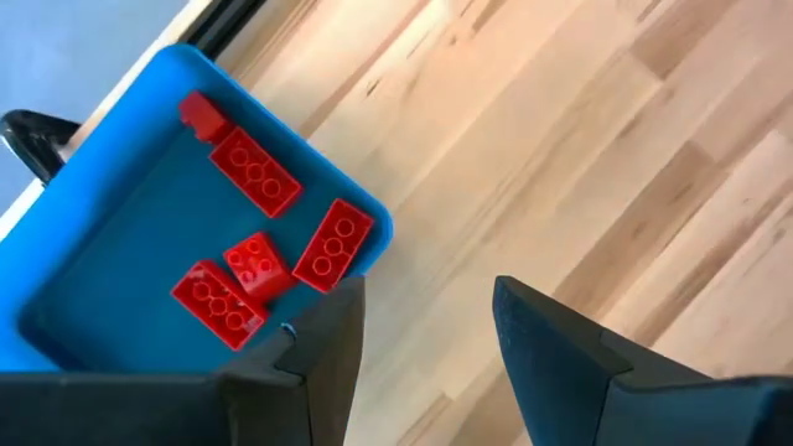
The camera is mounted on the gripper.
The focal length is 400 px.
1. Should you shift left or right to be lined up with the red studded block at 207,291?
It's left for the red studded block at 207,291.
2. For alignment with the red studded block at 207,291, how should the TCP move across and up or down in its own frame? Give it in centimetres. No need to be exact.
Move the gripper 15 cm left and 9 cm down.
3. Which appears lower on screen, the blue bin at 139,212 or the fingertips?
In the image, the fingertips appear lower than the blue bin at 139,212.
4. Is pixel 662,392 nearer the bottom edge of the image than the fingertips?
Yes.
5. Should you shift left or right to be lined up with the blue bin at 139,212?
It's left for the blue bin at 139,212.
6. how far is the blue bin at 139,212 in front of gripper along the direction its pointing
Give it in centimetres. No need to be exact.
Looks like 20 cm.
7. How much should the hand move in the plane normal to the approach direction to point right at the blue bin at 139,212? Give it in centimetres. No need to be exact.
The sideways and vertical offset from the gripper's axis to the blue bin at 139,212 is 21 cm left and 4 cm down.
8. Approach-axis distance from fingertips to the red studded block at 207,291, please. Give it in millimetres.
Approx. 162 mm.
